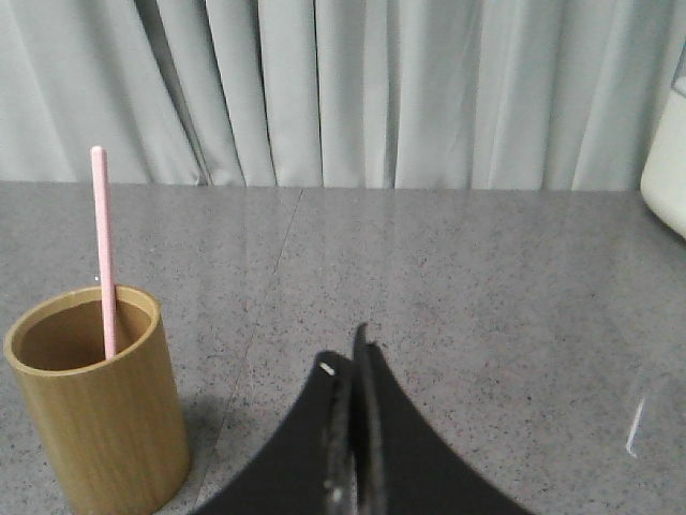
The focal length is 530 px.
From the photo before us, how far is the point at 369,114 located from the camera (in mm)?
746

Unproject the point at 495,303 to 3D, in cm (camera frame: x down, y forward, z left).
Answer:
(5.8, 53.2, -15.7)

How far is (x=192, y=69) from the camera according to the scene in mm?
714

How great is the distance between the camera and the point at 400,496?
64 mm

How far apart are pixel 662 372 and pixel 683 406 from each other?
0.037m

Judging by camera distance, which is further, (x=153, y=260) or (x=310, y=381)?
(x=153, y=260)

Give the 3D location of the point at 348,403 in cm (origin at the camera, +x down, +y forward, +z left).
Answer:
(2.8, 9.2, -0.2)

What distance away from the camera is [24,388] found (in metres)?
0.282

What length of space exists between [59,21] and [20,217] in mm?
263

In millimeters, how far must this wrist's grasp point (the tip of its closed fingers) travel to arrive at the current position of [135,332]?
264

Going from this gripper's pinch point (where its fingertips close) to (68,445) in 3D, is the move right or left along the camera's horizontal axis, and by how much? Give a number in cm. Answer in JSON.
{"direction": "left", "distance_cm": 15.3}

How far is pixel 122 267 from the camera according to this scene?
1.974 feet

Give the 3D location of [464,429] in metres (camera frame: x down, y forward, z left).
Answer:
(0.138, 0.397, -0.094)

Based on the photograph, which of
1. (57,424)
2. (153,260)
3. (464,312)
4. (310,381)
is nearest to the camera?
(310,381)

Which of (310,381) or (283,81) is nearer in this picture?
(310,381)

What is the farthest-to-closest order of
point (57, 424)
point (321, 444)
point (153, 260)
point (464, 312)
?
point (153, 260) → point (464, 312) → point (57, 424) → point (321, 444)

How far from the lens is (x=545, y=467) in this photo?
36.8cm

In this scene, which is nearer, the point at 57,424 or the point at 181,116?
the point at 57,424

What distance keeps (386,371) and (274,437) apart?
0.092ft

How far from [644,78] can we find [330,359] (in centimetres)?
73.6

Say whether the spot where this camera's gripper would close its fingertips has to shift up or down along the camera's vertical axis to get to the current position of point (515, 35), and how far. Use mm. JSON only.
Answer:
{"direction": "up", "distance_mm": 290}

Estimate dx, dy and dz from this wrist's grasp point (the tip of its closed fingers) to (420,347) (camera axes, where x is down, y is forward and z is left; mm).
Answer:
(60, 360, -70)

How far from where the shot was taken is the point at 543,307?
52.6 cm

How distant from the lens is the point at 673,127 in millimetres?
619

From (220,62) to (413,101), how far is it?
266 mm

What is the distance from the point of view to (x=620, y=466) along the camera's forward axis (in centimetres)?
36.8

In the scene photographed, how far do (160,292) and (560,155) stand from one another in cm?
56.5
